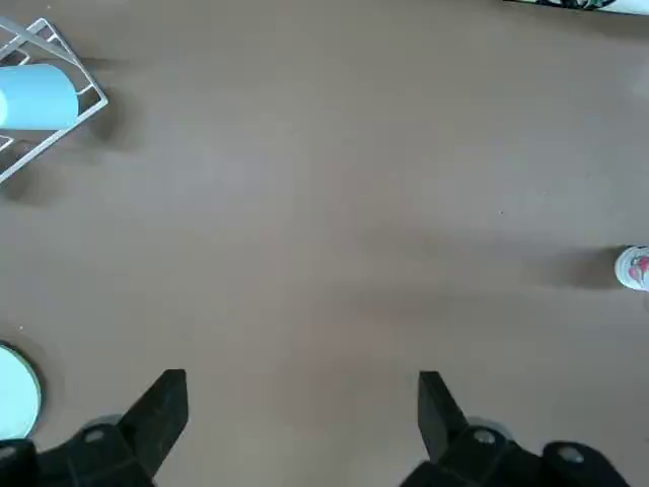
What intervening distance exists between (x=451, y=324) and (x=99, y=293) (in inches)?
21.34

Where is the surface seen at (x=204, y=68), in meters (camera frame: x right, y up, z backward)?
(-0.175, 0.259, -0.560)

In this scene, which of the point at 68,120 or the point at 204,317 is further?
the point at 204,317

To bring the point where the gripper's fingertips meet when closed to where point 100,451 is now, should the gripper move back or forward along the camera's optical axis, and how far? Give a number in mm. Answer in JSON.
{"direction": "back", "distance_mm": 66}

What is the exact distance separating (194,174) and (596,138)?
0.599m

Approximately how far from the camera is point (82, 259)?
58.9cm

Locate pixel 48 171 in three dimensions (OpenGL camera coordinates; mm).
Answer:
(-409, 114, -574)

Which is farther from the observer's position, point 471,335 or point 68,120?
point 471,335

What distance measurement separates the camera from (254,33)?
556 millimetres

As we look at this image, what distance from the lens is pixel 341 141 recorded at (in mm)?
575

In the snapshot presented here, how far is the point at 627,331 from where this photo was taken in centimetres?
61.6

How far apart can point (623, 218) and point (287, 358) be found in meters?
0.558

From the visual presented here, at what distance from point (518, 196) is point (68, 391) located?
75.7cm

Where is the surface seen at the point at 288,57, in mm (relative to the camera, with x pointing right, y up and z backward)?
(-54, 274, -560)

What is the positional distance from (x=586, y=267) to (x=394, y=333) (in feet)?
1.028

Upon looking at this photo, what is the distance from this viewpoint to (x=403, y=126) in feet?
1.883

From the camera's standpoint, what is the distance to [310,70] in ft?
1.846

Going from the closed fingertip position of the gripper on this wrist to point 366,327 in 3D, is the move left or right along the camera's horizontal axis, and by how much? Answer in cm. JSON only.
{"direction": "right", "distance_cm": 7.0}

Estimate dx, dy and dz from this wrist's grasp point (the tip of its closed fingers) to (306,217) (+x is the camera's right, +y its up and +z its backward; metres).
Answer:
(-0.021, 0.097, -0.431)

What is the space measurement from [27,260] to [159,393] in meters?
0.615

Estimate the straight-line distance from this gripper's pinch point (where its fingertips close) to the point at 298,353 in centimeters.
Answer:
47.0

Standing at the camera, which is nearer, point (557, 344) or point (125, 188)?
point (125, 188)

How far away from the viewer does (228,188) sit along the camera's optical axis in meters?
0.580

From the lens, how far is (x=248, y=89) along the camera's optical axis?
56.4 centimetres

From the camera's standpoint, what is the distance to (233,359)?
61.1 centimetres
